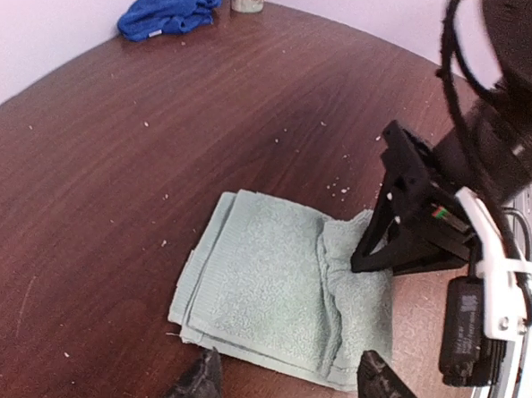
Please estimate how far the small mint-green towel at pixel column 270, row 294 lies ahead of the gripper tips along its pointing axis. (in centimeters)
Estimated 10.0 centimeters.

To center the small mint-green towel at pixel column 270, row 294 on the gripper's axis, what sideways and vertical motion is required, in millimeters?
It's 14 millimeters left and 53 millimeters down in the gripper's frame.

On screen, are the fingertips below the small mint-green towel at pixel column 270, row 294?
Yes.

